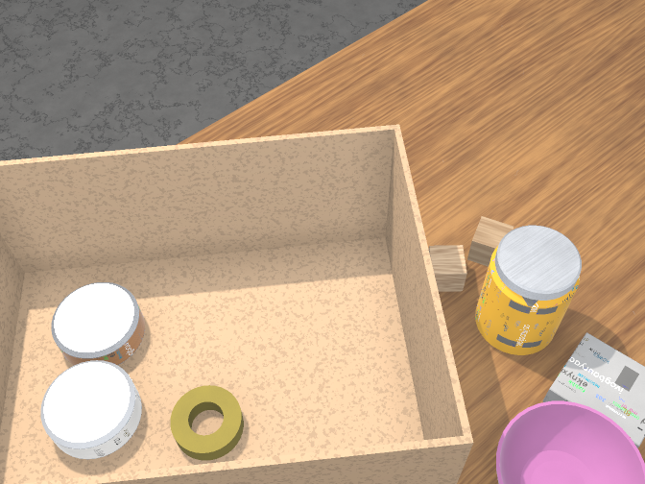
<question>How far is the can located at (91, 409) to the surface at (171, 469) in centimeters?</question>
<answer>19.7cm</answer>
<question>Which one is closer up, the box located at (611, 386) or the surface at (139, 258)?</question>
<answer>the box located at (611, 386)</answer>
<question>the depth at the surface at (268, 423) in centimeters?</question>
<answer>68.2cm</answer>
<question>Distance of the box located at (611, 386) relative to the surface at (142, 138) in centimeters?</question>
<answer>165.9cm</answer>
<question>For my depth test, please say which of the can located at (91, 409) and the cube located at (487, 240) is the farther object.</question>
<answer>the cube</answer>
